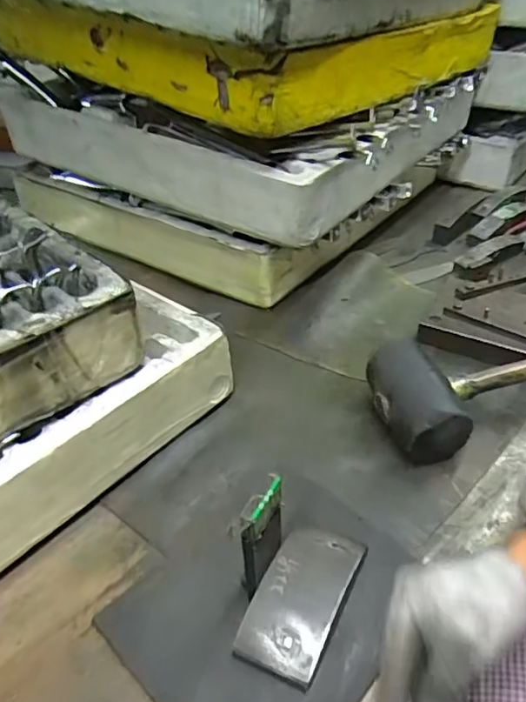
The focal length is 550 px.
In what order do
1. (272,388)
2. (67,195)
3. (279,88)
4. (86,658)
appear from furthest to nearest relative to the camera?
(67,195), (272,388), (279,88), (86,658)

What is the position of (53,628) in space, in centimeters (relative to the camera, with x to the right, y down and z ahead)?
(-15.8, 21.2, 42.2)

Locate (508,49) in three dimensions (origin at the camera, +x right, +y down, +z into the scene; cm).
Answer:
(44.2, -54.2, 96.6)

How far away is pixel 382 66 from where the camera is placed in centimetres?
67.4

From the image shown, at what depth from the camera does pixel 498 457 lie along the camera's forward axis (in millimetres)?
520

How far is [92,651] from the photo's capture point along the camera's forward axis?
405 millimetres

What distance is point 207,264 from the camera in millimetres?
756

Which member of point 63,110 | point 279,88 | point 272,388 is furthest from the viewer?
point 63,110

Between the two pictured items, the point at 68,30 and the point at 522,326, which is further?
the point at 68,30

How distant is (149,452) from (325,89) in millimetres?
432

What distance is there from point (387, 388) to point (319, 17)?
361mm

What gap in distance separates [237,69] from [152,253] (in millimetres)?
335

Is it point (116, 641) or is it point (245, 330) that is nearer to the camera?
point (116, 641)

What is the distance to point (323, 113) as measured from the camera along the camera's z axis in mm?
627

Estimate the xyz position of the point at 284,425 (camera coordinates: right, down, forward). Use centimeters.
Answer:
(2.4, 8.0, 57.6)

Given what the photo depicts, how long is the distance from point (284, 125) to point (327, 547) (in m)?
0.421

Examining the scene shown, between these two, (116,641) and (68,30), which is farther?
(68,30)

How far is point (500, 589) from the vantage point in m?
0.312

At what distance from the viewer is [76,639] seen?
1.358 ft

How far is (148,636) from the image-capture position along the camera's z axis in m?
0.406

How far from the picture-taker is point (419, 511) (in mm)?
477

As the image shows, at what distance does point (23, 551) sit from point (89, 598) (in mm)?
68

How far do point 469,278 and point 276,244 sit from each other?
0.877ft
